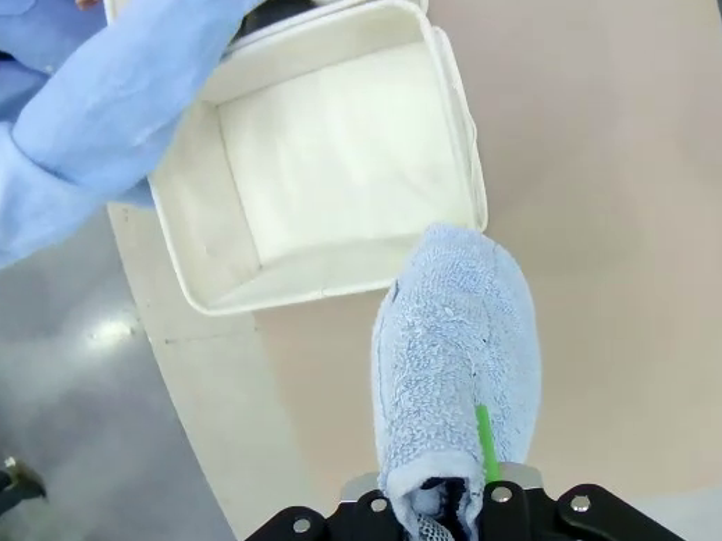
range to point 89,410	212.3cm
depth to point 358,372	60.3cm
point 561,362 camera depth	53.1cm
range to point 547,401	54.9cm
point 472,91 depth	47.9cm
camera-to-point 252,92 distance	53.4cm
